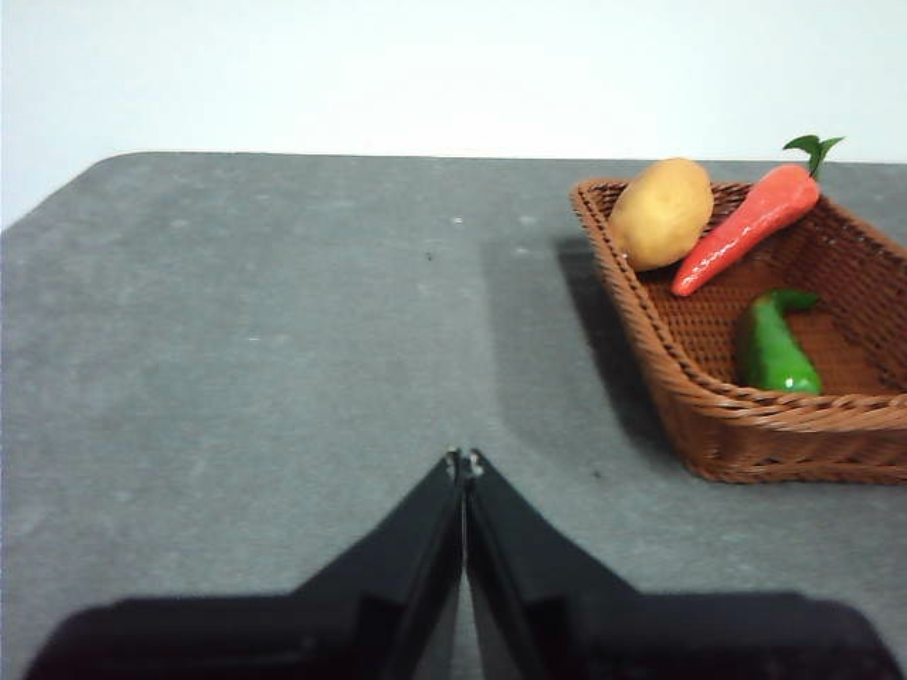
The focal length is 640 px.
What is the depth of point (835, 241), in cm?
45.0
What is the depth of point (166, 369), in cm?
36.6
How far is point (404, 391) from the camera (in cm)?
35.9
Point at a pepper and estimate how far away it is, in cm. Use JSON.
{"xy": [773, 361], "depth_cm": 32.8}
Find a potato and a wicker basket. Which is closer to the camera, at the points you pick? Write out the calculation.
Potato: pixel (662, 211), depth ≈ 42.4 cm
Wicker basket: pixel (734, 432), depth ≈ 27.4 cm
Depths: 27.4 < 42.4
Closer to the camera: wicker basket
